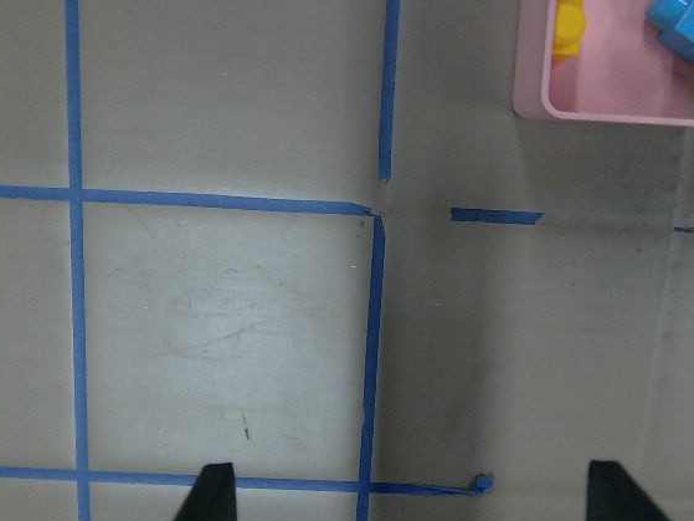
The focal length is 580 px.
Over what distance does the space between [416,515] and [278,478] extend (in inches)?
4.92

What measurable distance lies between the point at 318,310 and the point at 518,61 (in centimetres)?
24.8

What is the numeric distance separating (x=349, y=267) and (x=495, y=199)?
13.0 centimetres

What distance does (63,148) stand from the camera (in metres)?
0.455

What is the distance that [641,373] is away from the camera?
1.567ft

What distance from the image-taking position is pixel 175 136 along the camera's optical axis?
1.485 feet

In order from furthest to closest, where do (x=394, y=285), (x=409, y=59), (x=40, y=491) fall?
(x=40, y=491)
(x=394, y=285)
(x=409, y=59)

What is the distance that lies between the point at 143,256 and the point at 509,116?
31.1 cm

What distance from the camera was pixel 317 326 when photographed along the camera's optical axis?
476mm

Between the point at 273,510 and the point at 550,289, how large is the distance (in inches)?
11.96

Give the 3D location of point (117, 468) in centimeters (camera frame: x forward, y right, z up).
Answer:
(50.0, -19.6, -17.7)

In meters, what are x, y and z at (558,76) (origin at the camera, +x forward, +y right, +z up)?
(0.437, 0.162, 0.141)

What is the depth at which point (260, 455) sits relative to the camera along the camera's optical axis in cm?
49.6

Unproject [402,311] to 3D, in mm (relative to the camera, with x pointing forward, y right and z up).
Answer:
(473, 46, -42)

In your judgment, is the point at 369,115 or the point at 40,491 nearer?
the point at 369,115

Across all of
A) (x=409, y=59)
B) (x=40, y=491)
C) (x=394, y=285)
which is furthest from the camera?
(x=40, y=491)

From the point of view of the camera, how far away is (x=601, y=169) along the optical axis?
17.72 inches

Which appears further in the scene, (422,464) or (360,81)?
(422,464)

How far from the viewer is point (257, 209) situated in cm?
46.0

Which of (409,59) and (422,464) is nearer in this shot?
(409,59)

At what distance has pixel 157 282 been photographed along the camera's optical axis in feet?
1.550

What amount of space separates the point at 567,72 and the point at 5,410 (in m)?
0.533

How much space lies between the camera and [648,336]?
472mm
